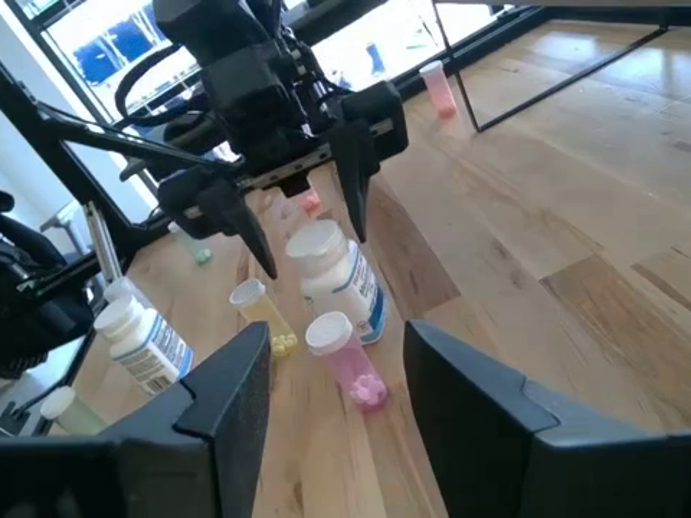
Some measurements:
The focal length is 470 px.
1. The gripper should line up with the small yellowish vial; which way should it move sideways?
left
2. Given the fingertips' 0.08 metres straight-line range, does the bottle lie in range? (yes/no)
no
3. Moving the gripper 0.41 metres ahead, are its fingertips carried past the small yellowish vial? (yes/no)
yes
